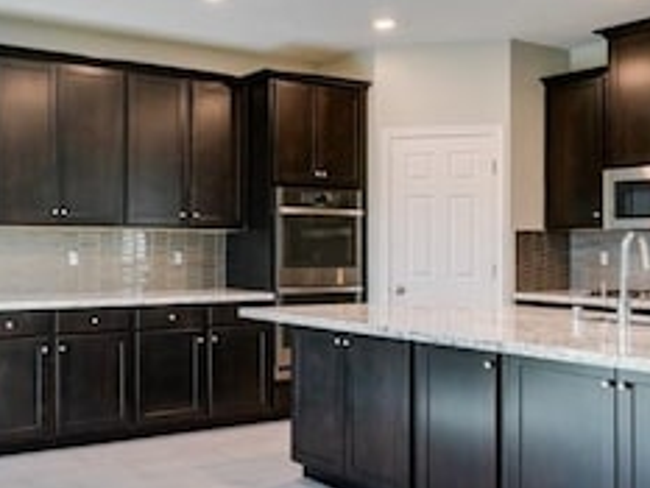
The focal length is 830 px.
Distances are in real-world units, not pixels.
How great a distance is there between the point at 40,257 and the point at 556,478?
12.1 feet

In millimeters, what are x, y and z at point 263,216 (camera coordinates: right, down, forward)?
(-479, -208, 6101)

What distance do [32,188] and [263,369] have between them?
2.08 metres

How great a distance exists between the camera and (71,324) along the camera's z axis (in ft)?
16.5

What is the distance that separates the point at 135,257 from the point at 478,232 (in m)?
2.52

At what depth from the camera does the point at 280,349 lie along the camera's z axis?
6039mm

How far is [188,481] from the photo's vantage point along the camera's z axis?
14.5 feet

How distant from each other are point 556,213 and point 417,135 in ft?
3.79

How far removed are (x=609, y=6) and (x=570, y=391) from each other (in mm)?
3198

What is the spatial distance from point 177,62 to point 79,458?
3.02 metres

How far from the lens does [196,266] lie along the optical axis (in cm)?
639

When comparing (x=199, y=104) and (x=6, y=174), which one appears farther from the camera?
(x=199, y=104)

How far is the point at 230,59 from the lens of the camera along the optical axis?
21.4ft

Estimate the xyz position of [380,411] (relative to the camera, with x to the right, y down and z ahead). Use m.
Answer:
(0.24, 0.78, 4.00)

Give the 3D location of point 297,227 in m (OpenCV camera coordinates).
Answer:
(-0.24, -0.13, 6.12)

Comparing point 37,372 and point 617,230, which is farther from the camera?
point 617,230

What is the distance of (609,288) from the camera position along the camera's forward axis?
20.8ft

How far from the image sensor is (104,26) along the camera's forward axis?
5603 mm

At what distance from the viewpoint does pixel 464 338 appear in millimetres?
3360

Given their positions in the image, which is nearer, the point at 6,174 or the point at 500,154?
the point at 6,174

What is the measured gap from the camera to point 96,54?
18.8ft
